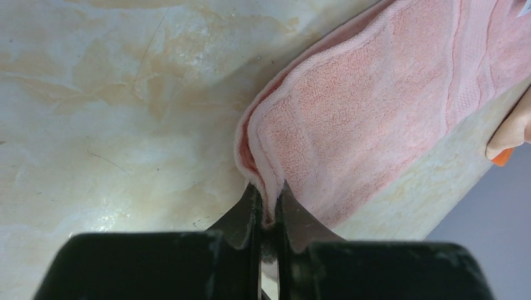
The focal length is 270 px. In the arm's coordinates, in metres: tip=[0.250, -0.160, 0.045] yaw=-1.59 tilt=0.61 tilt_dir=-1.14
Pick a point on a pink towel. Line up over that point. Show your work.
Pink towel: at (379, 90)
Spot straight below the gripper: (238, 151)
Gap right in the image ~ 0.107 m
Gap up in the image ~ 0.024 m
Image right, in the arm's axes = (cos(yaw), sin(yaw)) = (cos(-1.59), sin(-1.59)) = (-0.019, -1.000)
Image up, in the arm's axes = (-sin(yaw), cos(yaw)) = (1.000, -0.019)
Move = gap right * image right + gap up * image up = 0.107 * (-0.019, -1.000) + 0.024 * (1.000, -0.019) = (0.022, -0.107) m
New position = tip + move = (0.250, -0.160) + (0.022, -0.107) = (0.272, -0.267) m
Length of the move = sqrt(0.022**2 + (-0.107)**2) = 0.109 m
Lined up before moving (within 0.02 m)? 0.109 >= 0.02, so no
